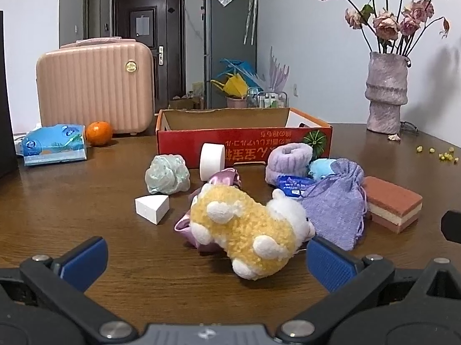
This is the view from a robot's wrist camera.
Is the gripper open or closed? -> The gripper is open.
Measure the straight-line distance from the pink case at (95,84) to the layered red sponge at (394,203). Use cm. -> 67.2 cm
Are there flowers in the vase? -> Yes, there are pink flowers in the vase.
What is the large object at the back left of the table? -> It is a pink suitcase.
